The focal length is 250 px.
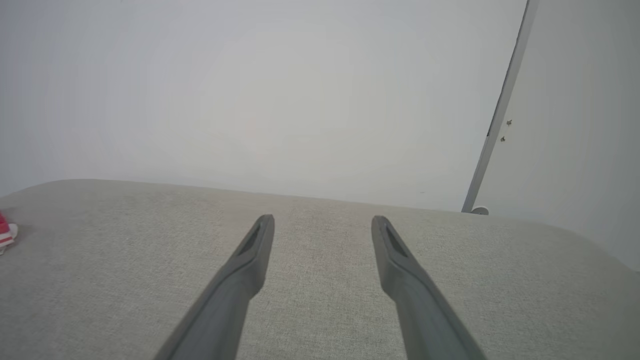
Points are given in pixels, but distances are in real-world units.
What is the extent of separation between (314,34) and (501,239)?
0.49m

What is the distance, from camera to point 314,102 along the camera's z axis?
0.54 m

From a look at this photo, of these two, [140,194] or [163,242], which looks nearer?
[163,242]

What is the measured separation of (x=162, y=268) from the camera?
27.0cm

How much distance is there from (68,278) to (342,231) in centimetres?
31.9

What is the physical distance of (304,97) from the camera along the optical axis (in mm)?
537

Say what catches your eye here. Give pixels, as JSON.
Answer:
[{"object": "garment", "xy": [3, 233]}]

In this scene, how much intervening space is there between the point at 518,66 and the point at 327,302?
577 millimetres

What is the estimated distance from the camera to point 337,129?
0.56 meters

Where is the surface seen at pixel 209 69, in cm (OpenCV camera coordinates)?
(-23.9, -27.8, 52.4)

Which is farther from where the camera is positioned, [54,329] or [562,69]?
[562,69]

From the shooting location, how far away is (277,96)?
0.54 m

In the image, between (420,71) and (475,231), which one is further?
(420,71)

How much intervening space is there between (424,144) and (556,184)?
0.34m

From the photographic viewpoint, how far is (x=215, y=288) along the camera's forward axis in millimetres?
71

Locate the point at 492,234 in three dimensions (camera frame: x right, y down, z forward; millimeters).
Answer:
(257, 54, 366)

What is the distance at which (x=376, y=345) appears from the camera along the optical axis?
0.665ft

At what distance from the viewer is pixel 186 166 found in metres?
0.64
